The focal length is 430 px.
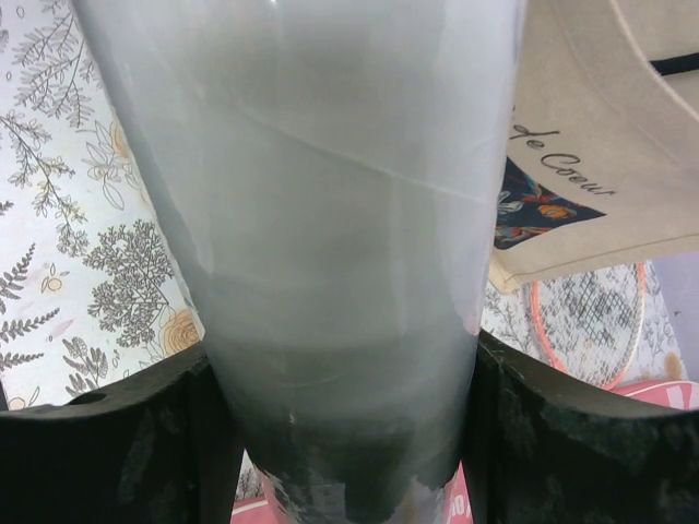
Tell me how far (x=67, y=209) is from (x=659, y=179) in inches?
13.96

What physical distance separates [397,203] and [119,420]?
5.1 centimetres

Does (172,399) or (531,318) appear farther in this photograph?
(531,318)

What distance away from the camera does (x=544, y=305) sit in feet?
1.540

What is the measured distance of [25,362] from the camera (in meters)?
0.253

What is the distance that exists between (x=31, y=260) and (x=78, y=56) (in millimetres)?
145

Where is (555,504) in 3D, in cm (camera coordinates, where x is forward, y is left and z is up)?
(6.8, -3.2, -3.8)

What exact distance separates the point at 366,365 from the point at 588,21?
0.609 feet

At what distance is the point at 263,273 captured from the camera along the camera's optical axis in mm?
66

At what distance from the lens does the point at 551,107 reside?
22.1cm

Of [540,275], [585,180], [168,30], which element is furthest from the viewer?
[540,275]

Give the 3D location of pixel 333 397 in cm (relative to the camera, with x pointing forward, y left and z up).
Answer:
(7.9, 0.4, -2.4)

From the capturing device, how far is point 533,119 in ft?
0.768

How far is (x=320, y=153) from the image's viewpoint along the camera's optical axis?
57 mm

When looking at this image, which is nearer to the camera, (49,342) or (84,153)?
(49,342)

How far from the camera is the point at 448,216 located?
6.8 cm

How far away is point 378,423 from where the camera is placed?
0.083 meters

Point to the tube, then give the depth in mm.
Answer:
[328, 218], 61 mm
